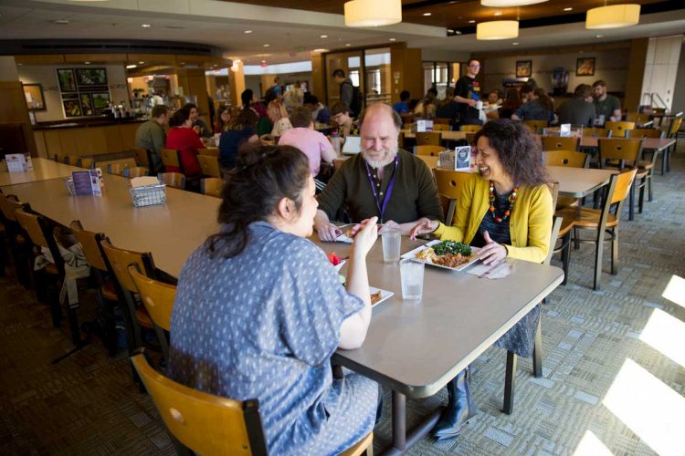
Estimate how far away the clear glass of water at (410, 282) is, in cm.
143.5
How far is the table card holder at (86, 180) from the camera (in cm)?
343.8
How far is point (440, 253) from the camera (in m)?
1.774
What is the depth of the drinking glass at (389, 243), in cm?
175.7
